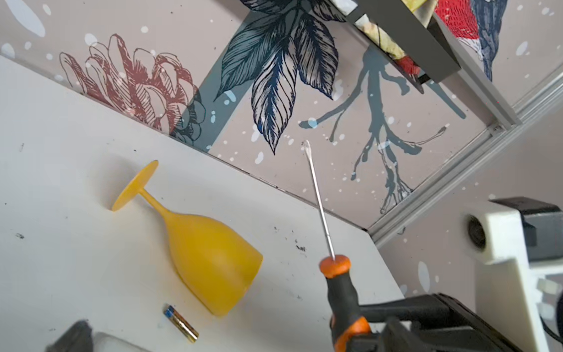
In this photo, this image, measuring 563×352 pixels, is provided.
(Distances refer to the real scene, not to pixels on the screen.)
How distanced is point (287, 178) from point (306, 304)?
30.4 centimetres

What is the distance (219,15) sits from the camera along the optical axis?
519 mm

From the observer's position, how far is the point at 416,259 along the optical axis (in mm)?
933

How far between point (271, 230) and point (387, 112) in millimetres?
367

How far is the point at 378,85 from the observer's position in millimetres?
715

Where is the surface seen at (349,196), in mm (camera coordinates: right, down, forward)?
(169, 46, 910)

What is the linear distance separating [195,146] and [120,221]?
292 millimetres

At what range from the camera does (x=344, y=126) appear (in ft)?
2.49

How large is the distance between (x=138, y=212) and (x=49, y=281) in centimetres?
13.8

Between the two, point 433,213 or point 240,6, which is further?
point 433,213

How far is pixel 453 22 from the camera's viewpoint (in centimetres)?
66.4

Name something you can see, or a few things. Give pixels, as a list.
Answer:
- yellow glass (213,263)

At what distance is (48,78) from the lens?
1.446 ft

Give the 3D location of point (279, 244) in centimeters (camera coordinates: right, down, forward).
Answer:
(-0.8, 10.9, 60.7)

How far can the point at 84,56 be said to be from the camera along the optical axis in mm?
481

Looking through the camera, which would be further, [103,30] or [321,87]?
[321,87]

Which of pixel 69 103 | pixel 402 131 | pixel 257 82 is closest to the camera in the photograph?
pixel 69 103

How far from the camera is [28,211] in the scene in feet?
1.01
